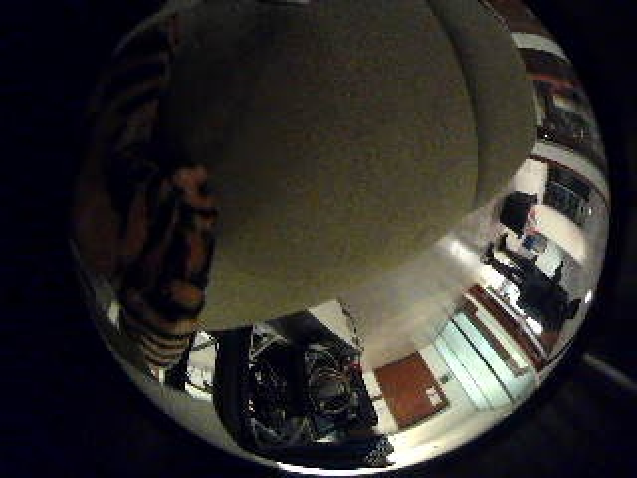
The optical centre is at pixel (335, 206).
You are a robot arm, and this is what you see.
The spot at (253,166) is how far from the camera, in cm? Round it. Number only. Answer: 8
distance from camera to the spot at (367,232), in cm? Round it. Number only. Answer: 11
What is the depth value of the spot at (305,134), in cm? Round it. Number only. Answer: 8
